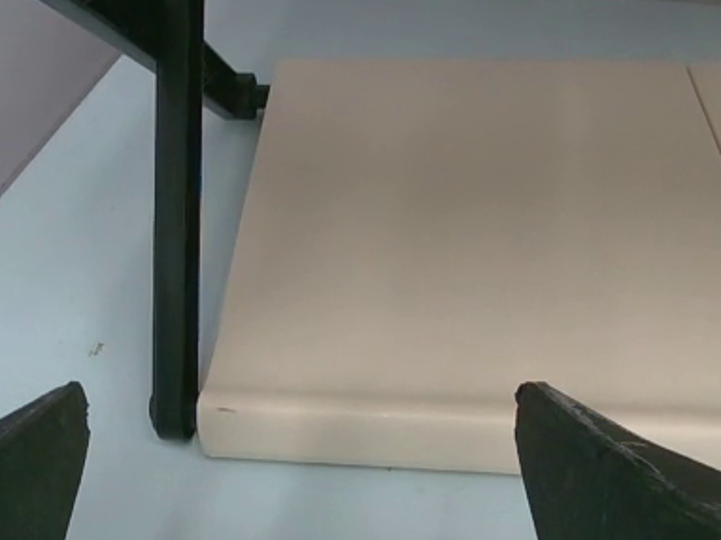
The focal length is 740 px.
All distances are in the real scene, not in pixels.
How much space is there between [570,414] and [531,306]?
0.563 feet

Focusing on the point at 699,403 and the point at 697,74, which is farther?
the point at 697,74

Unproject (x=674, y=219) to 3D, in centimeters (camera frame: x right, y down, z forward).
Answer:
(13.4, -2.1, 32.7)

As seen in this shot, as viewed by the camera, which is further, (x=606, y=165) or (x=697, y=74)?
(x=697, y=74)

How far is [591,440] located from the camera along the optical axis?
11.2 cm

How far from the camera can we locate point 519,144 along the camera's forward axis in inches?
14.24

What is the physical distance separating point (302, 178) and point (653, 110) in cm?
17.9

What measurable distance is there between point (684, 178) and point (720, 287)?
66 mm

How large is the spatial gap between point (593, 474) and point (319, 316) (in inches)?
7.30

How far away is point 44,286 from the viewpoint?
1.109 feet

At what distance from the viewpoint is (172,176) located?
0.860 feet

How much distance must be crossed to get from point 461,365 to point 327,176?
11.9cm

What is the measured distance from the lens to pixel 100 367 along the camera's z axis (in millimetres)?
305

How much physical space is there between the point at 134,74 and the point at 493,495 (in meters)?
0.340

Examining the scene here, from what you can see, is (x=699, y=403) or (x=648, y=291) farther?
(x=648, y=291)

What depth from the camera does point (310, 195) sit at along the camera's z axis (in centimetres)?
33.7

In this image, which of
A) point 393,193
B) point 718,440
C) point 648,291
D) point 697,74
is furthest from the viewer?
point 697,74

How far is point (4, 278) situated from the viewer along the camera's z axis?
1.120 ft

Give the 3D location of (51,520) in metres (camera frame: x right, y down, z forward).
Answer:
(-0.054, 0.044, 0.123)

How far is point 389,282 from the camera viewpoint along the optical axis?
301 mm

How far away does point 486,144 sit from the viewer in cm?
36.2

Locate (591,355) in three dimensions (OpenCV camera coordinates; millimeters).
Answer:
(85, 32, 276)

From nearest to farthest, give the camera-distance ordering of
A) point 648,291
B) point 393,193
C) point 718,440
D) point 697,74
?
point 718,440 → point 648,291 → point 393,193 → point 697,74
